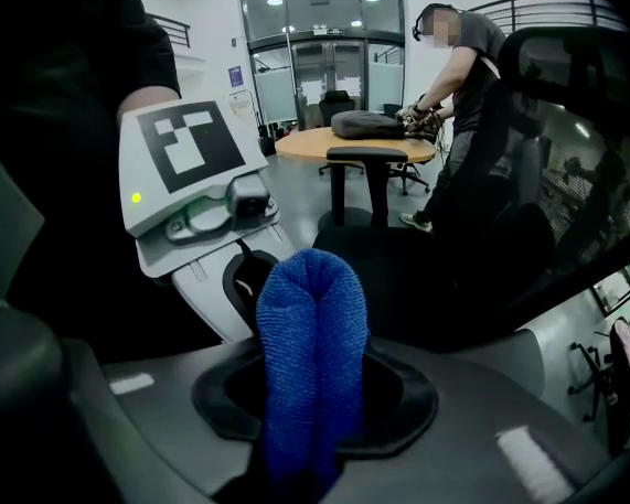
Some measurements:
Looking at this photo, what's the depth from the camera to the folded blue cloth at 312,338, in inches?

I'd estimate 3.0 inches.

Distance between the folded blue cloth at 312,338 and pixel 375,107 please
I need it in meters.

Roughly 4.849 meters.

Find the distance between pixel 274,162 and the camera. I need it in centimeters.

Approximately 306.8 centimeters.

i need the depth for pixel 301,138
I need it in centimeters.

About 92.8 centimeters.

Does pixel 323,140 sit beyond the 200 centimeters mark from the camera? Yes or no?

no

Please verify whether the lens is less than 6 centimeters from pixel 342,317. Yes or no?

no

